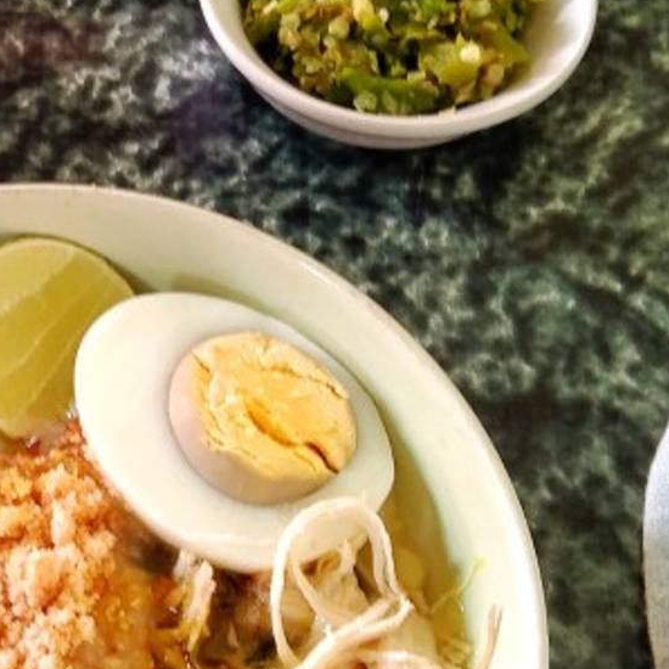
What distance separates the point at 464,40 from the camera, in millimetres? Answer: 428
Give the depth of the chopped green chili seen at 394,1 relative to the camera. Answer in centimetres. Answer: 43.3
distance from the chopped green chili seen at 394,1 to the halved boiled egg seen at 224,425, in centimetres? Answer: 10.0
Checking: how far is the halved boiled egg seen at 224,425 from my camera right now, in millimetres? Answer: 379
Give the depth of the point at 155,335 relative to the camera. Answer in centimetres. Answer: 39.0
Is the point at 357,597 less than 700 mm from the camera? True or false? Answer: True
